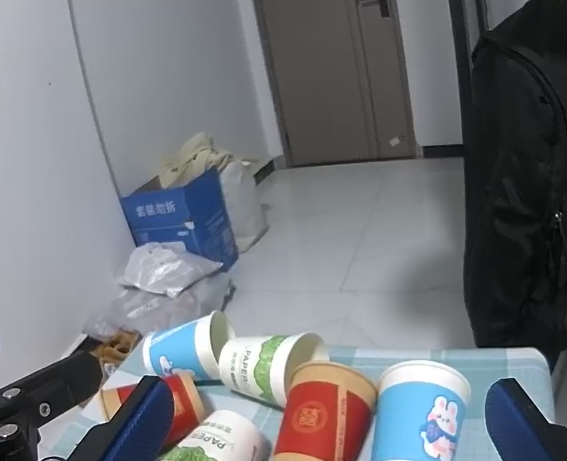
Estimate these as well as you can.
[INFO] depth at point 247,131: 8.3 feet
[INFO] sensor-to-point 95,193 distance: 4.4 feet
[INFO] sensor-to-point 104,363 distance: 3.3 feet
